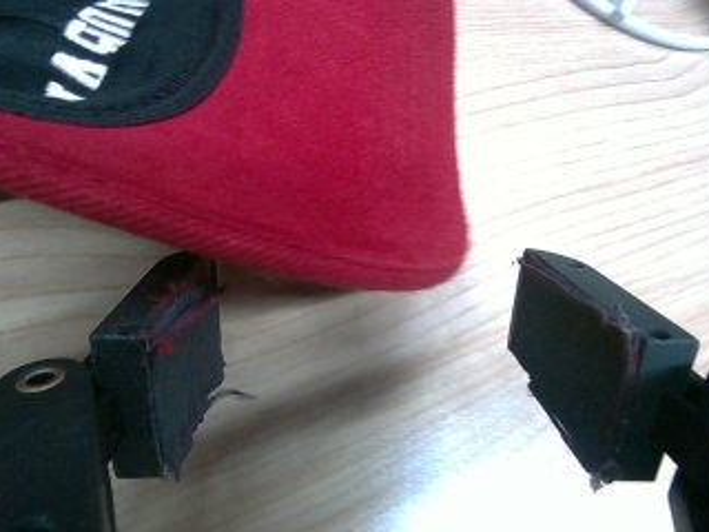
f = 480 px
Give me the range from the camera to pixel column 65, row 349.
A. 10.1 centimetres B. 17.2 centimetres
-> A
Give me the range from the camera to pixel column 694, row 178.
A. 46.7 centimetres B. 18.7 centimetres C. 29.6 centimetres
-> B
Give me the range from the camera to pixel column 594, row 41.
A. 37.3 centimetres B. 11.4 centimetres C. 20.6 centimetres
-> C
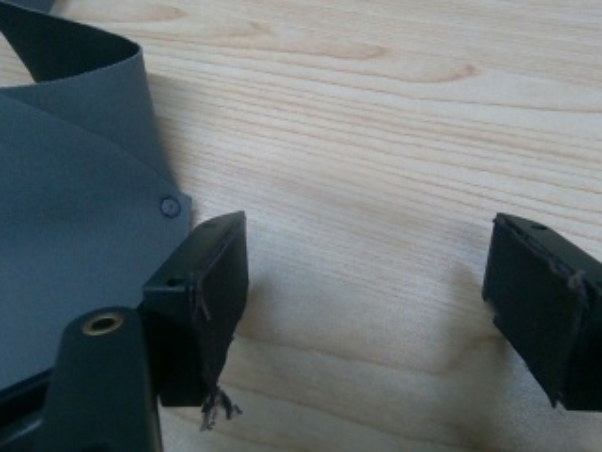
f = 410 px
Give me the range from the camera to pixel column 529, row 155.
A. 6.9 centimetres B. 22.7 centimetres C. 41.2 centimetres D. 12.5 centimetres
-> D
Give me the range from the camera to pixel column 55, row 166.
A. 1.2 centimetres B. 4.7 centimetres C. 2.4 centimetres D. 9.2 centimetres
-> D
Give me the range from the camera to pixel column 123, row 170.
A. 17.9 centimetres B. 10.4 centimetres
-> B
